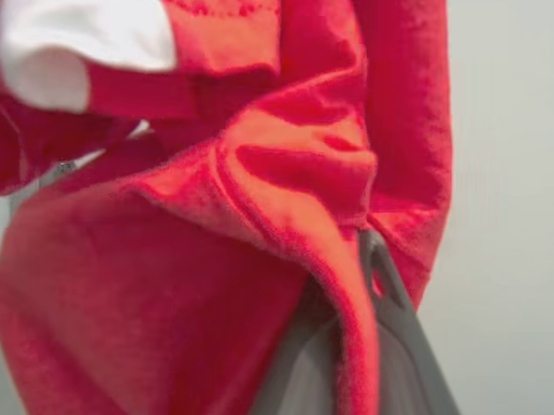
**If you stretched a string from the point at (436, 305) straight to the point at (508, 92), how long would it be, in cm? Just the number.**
32

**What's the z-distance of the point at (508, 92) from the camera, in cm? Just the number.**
50

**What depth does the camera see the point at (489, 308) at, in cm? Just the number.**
59

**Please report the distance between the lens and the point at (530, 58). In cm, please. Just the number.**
48

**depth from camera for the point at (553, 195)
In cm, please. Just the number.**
51

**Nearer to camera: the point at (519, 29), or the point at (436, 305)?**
point at (519, 29)

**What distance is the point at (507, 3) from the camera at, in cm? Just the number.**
48

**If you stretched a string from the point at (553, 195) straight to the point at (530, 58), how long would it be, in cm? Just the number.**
18

